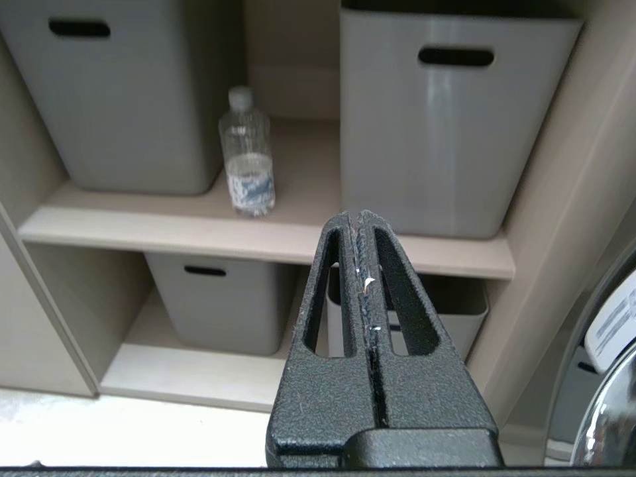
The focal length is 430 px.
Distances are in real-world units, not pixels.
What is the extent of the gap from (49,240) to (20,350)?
304 millimetres

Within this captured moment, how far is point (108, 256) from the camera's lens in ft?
2.81

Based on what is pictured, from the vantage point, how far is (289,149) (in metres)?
0.82

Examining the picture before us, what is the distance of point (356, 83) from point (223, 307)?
52.8 cm

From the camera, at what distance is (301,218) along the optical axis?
660mm

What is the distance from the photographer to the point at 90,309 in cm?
80.9

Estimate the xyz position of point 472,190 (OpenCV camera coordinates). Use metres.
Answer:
(0.202, -0.064, 0.555)

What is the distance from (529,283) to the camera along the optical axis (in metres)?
0.53

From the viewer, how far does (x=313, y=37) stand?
32.48 inches

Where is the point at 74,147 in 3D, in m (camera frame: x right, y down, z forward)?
(-0.375, -0.140, 0.637)

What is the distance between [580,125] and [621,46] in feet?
0.27

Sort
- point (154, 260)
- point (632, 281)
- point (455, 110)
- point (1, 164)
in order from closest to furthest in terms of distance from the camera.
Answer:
point (632, 281), point (455, 110), point (1, 164), point (154, 260)

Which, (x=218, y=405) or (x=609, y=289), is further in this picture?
(x=218, y=405)

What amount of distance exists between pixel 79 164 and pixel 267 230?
0.32 m

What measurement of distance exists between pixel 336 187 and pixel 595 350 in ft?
1.53

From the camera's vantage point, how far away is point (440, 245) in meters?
0.61

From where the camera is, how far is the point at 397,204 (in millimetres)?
586

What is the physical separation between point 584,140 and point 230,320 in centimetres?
68.6

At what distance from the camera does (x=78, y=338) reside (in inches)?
30.66

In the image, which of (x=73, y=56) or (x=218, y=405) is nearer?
(x=73, y=56)

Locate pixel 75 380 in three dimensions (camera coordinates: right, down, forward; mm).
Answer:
(-487, 285, 830)

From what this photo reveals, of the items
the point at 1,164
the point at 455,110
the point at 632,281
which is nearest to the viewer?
the point at 632,281

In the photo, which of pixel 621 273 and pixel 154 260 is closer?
pixel 621 273
